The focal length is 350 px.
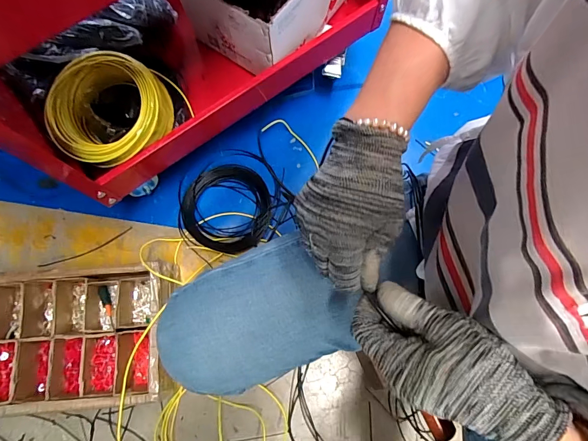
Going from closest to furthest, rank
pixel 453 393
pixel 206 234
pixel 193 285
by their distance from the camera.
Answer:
pixel 453 393, pixel 193 285, pixel 206 234

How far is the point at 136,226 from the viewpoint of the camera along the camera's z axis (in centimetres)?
78.5

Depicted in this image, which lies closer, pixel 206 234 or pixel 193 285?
pixel 193 285

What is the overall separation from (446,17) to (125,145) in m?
0.534

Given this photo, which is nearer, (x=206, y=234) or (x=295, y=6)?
(x=295, y=6)

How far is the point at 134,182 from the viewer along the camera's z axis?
662mm

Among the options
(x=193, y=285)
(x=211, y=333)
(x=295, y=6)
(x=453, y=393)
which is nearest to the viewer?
(x=453, y=393)

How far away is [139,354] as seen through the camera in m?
0.679

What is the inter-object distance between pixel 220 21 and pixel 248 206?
14.78 inches

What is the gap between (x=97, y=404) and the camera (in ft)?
1.970

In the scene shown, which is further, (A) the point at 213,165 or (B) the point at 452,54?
(A) the point at 213,165

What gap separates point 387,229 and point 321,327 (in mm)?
132

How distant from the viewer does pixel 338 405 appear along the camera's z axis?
0.719 m

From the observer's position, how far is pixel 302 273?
0.332 metres

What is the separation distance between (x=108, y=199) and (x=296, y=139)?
434mm

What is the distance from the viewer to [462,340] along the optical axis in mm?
217

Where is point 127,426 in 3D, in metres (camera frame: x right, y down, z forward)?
(-0.331, 0.409, 0.689)

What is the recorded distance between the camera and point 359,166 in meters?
0.255

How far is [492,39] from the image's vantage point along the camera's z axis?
25.7 cm

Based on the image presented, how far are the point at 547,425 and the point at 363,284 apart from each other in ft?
0.432

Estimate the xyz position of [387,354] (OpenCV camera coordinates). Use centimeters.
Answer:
(6.4, 9.1, 23.6)

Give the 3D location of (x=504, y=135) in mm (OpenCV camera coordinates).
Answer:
(143, -58, 236)

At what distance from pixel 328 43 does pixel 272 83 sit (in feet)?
0.548
